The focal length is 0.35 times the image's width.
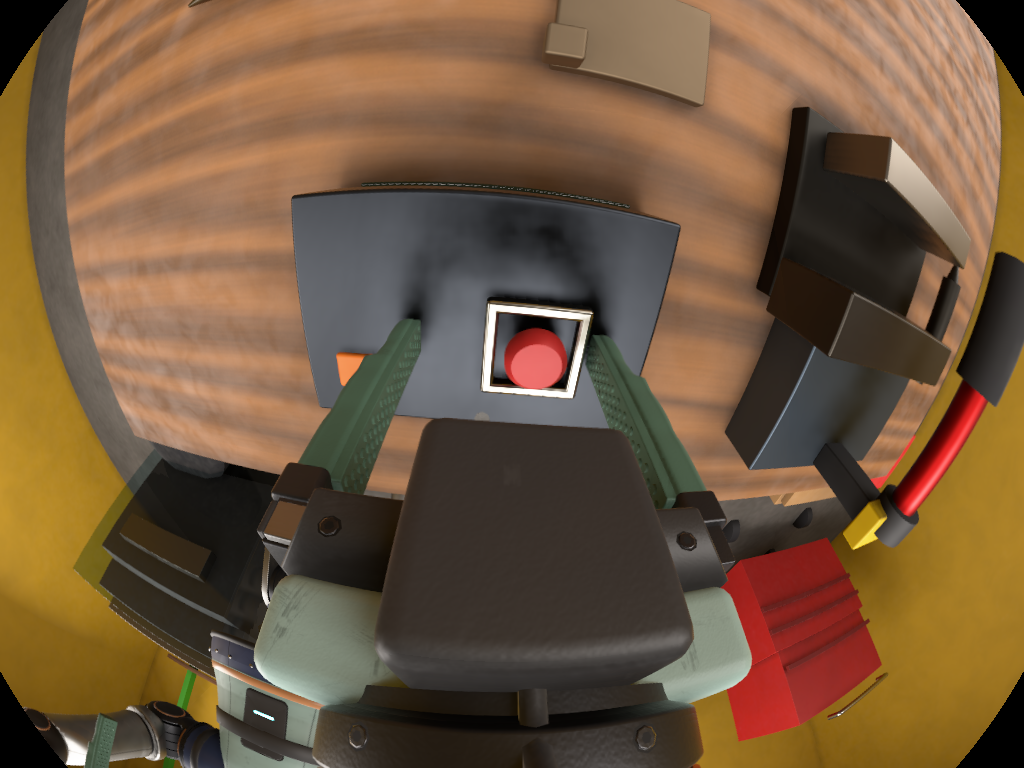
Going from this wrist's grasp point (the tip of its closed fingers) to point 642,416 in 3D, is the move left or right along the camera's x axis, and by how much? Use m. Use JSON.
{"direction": "right", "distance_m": 0.046}

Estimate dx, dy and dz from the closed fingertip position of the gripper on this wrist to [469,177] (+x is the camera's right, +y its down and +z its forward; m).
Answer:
(-0.020, -0.094, 0.005)

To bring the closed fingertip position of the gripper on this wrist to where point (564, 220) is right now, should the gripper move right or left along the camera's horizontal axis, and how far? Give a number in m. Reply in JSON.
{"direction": "right", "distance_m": 0.025}

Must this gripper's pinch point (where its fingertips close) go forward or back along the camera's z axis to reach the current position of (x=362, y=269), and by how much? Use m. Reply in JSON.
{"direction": "back", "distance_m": 0.022}

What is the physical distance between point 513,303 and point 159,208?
296 mm

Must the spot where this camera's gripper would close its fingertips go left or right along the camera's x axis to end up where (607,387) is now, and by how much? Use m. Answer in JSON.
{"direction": "right", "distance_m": 0.041}

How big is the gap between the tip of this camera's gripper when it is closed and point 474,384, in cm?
2.9

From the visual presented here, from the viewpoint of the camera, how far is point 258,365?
9.15 inches

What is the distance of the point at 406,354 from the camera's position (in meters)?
0.136

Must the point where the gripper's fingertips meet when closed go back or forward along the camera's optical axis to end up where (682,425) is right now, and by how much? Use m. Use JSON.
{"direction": "forward", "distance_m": 0.103}

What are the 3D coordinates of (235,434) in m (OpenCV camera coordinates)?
(-0.273, 0.050, 0.272)

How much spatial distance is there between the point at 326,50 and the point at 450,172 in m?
0.118

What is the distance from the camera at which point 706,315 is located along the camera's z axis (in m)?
0.218

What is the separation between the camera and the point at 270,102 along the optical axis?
0.433 feet

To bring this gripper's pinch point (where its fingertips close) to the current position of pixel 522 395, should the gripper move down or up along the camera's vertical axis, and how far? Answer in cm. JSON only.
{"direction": "down", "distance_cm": 2.6}

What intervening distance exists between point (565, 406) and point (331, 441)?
129 mm

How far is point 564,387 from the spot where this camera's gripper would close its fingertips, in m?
0.037

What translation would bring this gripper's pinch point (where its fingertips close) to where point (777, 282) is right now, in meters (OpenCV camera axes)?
(0.177, -0.047, 0.013)

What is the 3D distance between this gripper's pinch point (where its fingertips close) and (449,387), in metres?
0.039

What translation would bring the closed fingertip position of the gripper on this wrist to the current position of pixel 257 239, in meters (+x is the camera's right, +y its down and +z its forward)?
(-0.168, -0.077, 0.013)
